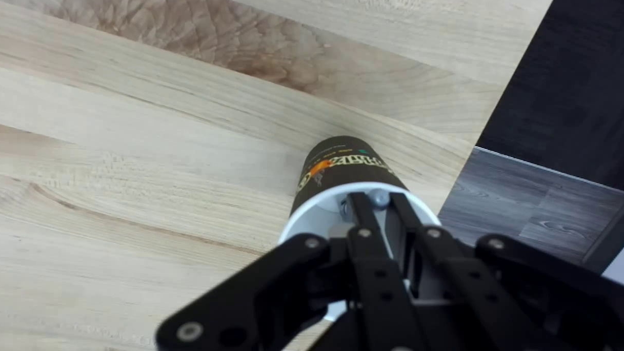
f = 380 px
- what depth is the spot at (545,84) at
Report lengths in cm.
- about 114.3 centimeters
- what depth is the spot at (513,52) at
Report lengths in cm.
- about 25.6 centimeters
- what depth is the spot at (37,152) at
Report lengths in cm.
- about 27.7 centimeters
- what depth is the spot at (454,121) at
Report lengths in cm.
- about 27.5 centimeters
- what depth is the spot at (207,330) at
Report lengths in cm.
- about 8.3 centimeters
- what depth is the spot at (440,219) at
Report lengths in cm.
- about 134.8 centimeters
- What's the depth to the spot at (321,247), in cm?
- about 11.8 centimeters
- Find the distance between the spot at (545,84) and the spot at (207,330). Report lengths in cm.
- about 132.2 centimeters
